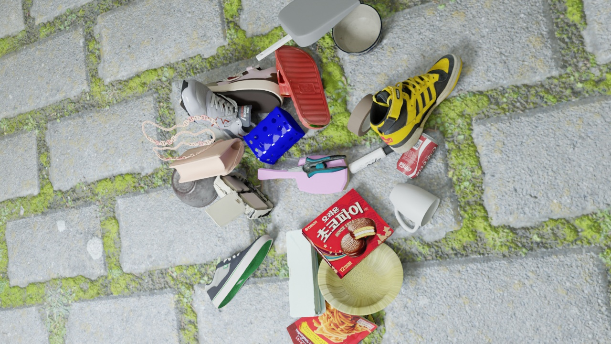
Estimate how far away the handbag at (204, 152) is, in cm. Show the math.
Edge pixels: (153, 152), (243, 142)
Actual size across the view: about 21.2 cm
Size in the image = sqrt((243 - 153)^2 + (152 - 142)^2) = 91 px
Focal length: about 440 px
Distance from the camera = focal length * actual size / size in the image = 440 * 21.2 / 91 = 102.5 cm
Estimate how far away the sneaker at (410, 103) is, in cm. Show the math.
Edge pixels: (452, 54), (388, 145)
Actual size across the view: about 23.3 cm
Size in the image = sqrt((452 - 388)^2 + (145 - 54)^2) = 111 px
Distance from the camera = focal length * actual size / size in the image = 440 * 23.3 / 111 = 92.4 cm
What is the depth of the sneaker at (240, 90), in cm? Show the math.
Edge pixels: (205, 85), (278, 84)
Actual size across the view: about 18.9 cm
Size in the image = sqrt((278 - 205)^2 + (85 - 84)^2) = 73 px
Distance from the camera = focal length * actual size / size in the image = 440 * 18.9 / 73 = 113.9 cm
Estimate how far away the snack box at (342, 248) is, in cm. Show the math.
Edge pixels: (320, 255), (374, 209)
Actual size across the view: about 15.7 cm
Size in the image = sqrt((374 - 320)^2 + (255 - 209)^2) = 71 px
Distance from the camera = focal length * actual size / size in the image = 440 * 15.7 / 71 = 97.3 cm
